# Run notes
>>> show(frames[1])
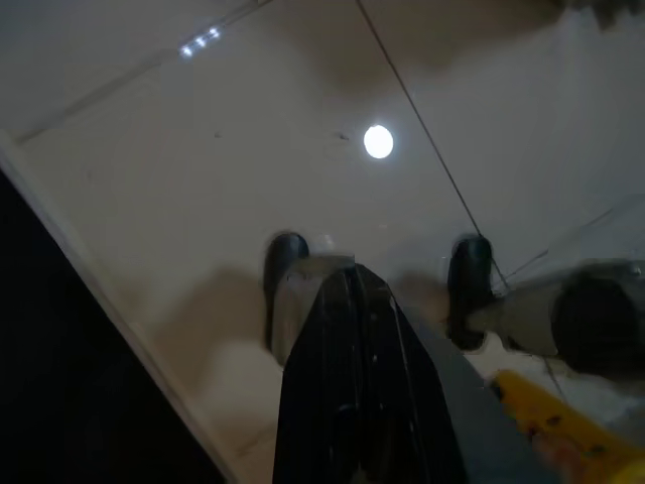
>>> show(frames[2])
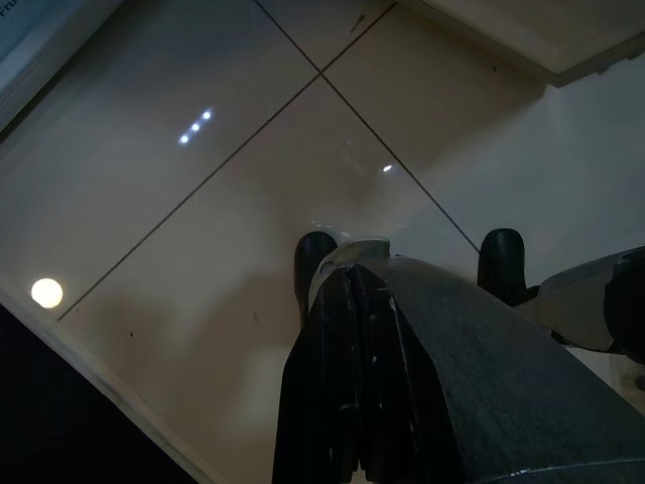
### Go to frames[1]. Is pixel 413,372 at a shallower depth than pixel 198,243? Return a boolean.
true

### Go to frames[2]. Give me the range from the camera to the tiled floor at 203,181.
approximately 59.6 centimeters

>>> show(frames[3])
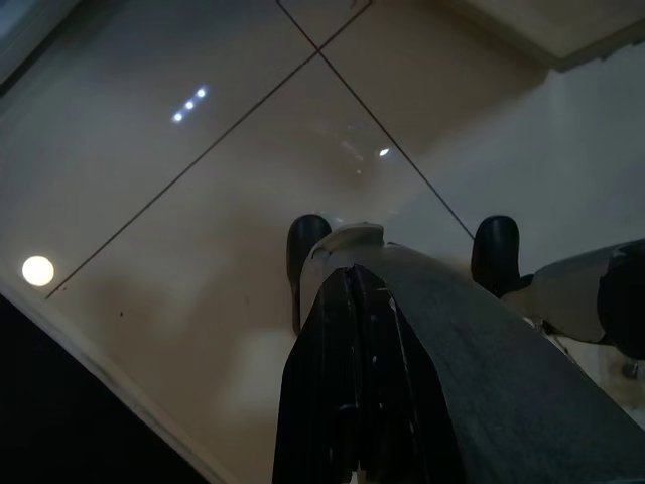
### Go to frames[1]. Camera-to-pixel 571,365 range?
approximately 36.8 centimeters

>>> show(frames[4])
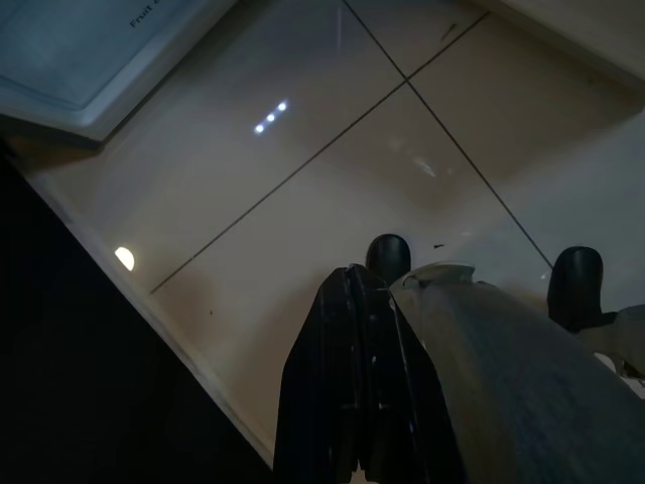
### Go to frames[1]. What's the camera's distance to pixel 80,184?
approximately 56.2 centimeters

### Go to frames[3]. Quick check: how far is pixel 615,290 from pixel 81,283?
approximately 62.4 centimeters

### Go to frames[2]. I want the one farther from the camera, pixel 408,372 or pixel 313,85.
pixel 313,85

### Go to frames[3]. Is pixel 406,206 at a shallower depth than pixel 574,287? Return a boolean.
false

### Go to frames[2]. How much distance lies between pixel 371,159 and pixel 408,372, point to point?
approximately 56.0 centimeters

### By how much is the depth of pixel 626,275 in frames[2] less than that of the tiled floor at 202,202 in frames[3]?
23.8 centimeters

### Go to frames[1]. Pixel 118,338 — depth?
approximately 58.3 centimeters

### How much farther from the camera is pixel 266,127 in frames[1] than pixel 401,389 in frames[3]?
52.9 centimeters

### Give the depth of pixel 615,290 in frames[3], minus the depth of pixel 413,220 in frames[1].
-29.8 centimeters

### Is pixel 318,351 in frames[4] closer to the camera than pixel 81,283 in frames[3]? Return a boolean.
true

